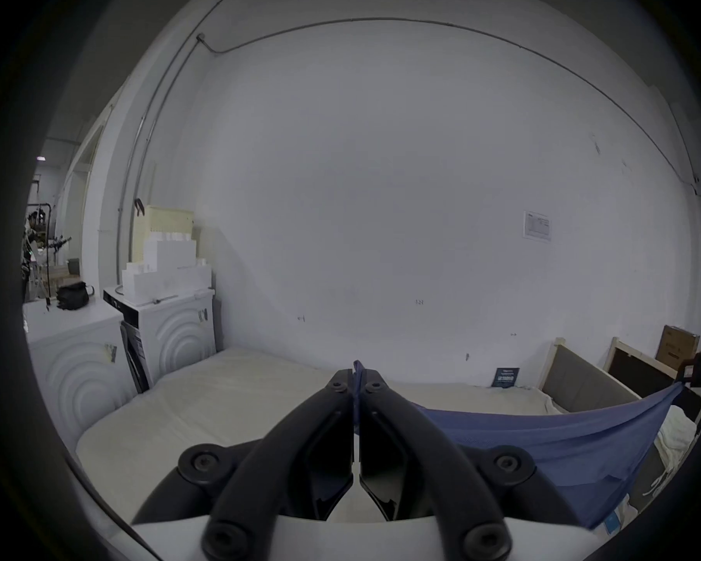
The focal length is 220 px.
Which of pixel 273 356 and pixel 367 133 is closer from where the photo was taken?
pixel 367 133

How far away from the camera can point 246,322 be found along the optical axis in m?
1.345

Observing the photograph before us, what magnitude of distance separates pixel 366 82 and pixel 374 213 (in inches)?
35.67

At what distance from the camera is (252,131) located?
119.7cm

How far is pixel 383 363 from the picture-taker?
118.7 cm

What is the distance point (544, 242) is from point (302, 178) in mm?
1468

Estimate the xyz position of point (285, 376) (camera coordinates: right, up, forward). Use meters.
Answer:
(-0.342, -0.499, 1.047)

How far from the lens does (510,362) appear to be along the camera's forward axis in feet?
3.398

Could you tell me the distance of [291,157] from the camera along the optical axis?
1163mm

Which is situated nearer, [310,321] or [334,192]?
[334,192]

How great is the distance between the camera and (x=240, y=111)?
1.201 meters

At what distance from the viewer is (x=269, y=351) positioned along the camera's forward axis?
1.330m

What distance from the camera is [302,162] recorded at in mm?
1152

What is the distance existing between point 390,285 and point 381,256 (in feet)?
0.532

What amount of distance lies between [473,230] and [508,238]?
0.222 m

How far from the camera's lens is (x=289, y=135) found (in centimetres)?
115.0

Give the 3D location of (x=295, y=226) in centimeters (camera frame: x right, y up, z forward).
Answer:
(-31.4, 30.6, 120.3)

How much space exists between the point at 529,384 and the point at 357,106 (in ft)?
6.783

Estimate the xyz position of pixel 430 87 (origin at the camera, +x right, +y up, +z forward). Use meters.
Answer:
(0.482, 1.184, 0.939)

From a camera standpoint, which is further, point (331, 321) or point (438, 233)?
point (331, 321)

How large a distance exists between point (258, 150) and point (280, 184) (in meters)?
0.337
